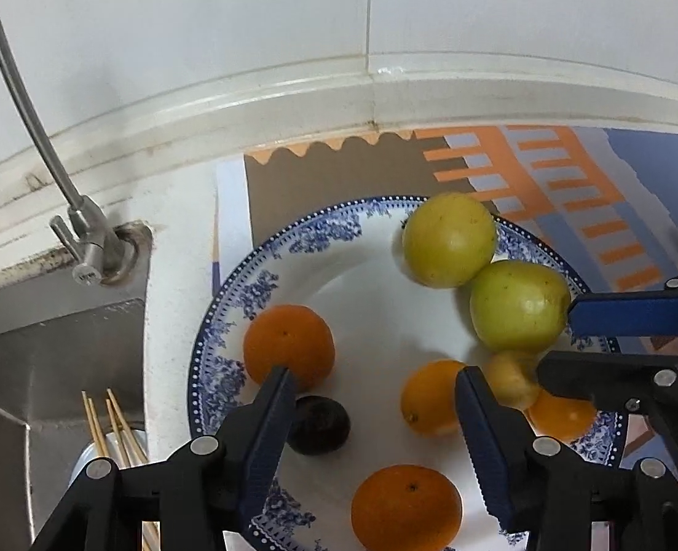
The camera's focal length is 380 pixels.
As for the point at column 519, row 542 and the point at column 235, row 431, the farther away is the point at column 519, row 542.
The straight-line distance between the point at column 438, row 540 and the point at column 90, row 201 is 26.6cm.
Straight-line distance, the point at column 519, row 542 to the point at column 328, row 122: 30.5cm.
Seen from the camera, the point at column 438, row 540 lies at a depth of 10.6cm.
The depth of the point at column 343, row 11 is 22.9cm.
